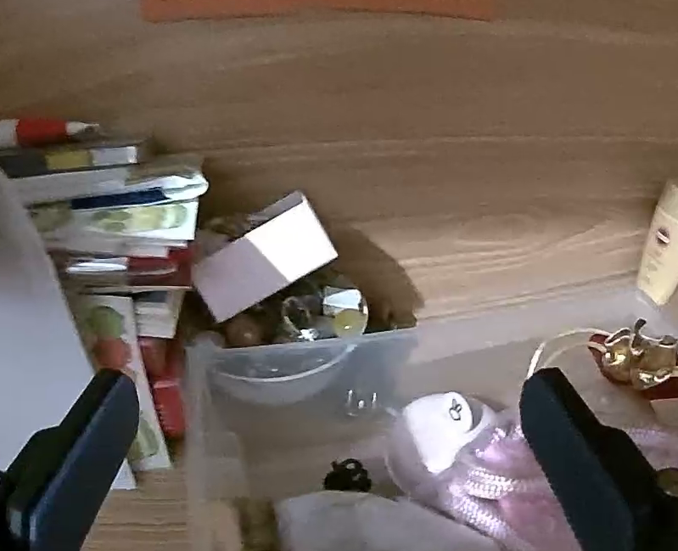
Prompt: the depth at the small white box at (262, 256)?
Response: 25.9 centimeters

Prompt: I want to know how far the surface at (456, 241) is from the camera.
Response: 36.6 centimeters

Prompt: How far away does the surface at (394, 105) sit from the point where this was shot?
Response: 30.5 centimeters

